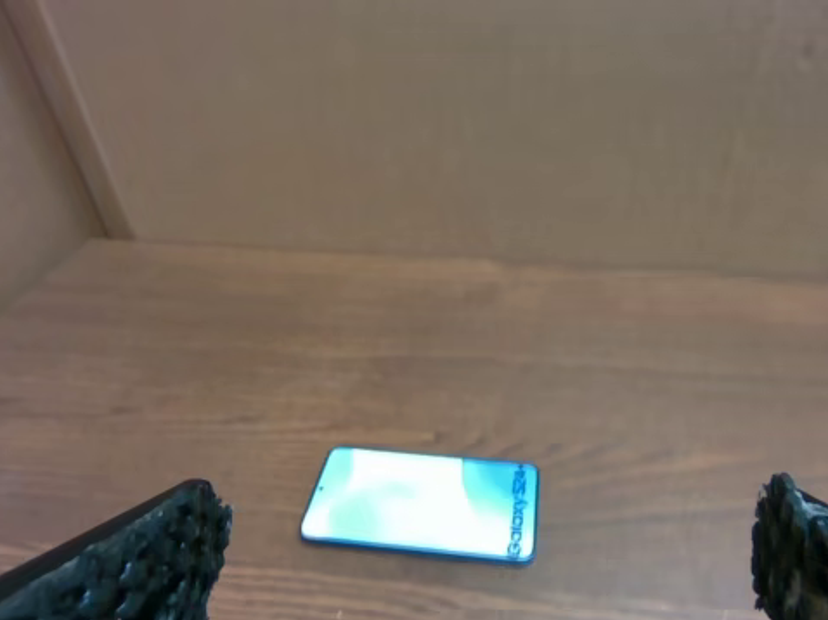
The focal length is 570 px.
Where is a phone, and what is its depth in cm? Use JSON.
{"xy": [397, 501], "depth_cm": 39.4}
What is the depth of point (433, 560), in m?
0.37
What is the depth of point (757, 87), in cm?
50.5
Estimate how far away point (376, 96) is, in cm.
53.9
